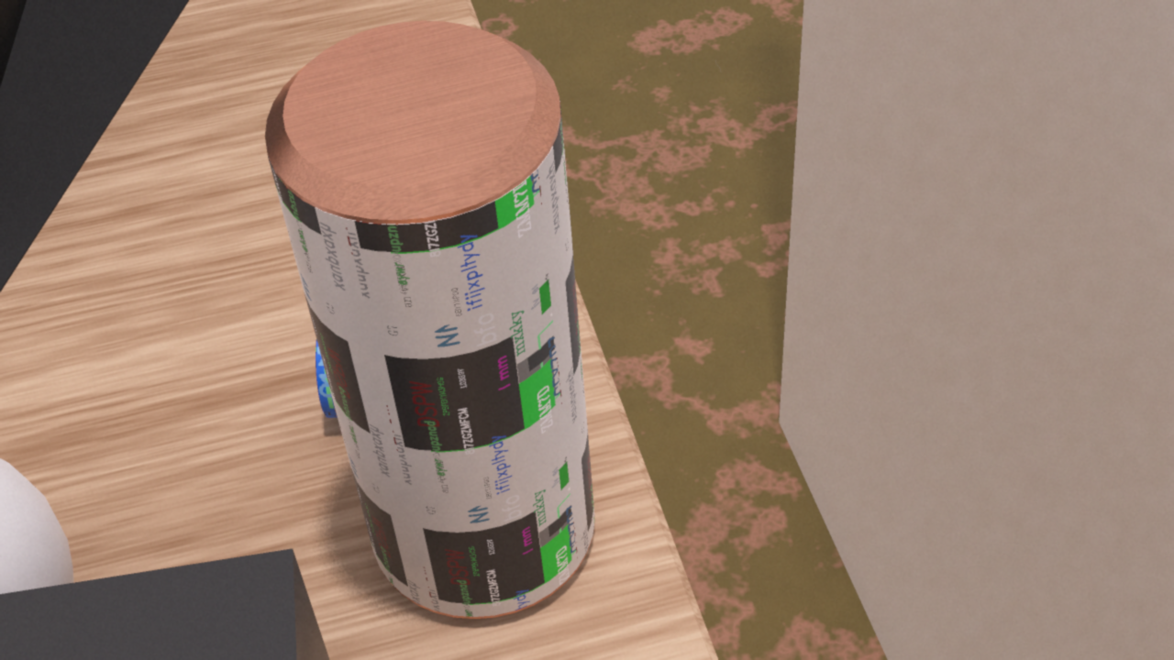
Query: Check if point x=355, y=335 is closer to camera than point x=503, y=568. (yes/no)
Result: yes
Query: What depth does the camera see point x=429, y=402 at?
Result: approximately 30.7cm
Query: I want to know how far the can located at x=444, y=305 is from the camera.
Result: approximately 28.7cm
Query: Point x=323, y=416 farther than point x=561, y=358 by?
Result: approximately 9.3cm
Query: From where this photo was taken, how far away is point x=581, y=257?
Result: approximately 164.8cm
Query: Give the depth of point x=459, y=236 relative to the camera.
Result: approximately 27.5cm
